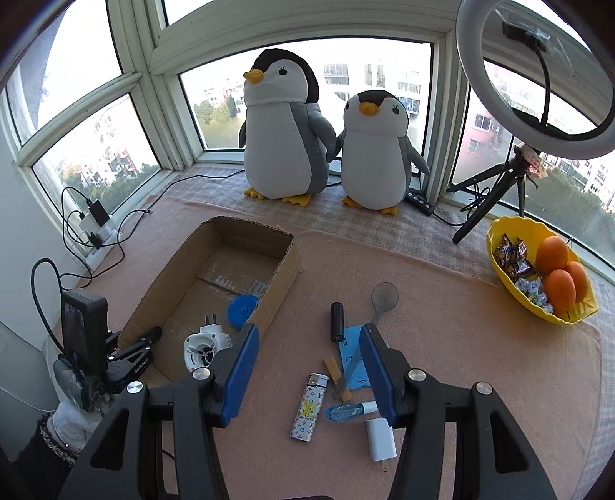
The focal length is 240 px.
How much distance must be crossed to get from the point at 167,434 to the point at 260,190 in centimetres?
45.9

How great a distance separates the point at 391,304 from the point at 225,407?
26.7 centimetres

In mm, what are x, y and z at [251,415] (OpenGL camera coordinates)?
(-68, -173, -235)

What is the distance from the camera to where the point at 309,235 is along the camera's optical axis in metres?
0.394

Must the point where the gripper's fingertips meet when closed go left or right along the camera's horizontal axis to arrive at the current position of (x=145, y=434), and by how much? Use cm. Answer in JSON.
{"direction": "left", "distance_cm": 5.0}

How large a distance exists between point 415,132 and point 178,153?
667 millimetres

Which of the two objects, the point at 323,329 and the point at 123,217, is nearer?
the point at 323,329

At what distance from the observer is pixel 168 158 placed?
0.605 m

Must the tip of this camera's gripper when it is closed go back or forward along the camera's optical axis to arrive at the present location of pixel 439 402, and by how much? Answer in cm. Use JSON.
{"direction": "back", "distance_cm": 7.1}

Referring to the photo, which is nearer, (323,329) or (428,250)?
(323,329)

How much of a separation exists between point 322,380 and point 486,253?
346 mm

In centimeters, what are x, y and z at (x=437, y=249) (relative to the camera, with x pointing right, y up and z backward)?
(21.3, 3.0, -35.3)

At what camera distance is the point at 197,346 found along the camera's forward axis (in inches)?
9.35

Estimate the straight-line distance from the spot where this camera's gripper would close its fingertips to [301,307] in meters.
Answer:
0.189

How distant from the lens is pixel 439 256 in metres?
0.344

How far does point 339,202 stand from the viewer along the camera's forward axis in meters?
0.445

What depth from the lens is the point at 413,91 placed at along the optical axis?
0.305 m

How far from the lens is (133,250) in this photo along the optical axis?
0.442 m

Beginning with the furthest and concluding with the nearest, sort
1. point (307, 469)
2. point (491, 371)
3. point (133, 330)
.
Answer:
1. point (133, 330)
2. point (491, 371)
3. point (307, 469)

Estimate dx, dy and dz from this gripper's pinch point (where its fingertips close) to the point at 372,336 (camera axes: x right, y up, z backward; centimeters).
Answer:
(2.7, 0.6, 2.8)

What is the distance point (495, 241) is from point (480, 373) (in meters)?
0.221

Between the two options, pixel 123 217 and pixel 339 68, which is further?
pixel 123 217

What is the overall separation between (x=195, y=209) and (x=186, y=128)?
307mm

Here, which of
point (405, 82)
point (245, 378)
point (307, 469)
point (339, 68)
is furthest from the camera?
point (339, 68)

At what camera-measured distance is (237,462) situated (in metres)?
0.198

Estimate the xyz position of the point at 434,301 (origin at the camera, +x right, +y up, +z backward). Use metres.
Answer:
(0.175, -0.047, -0.296)

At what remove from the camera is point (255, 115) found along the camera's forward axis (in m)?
0.350
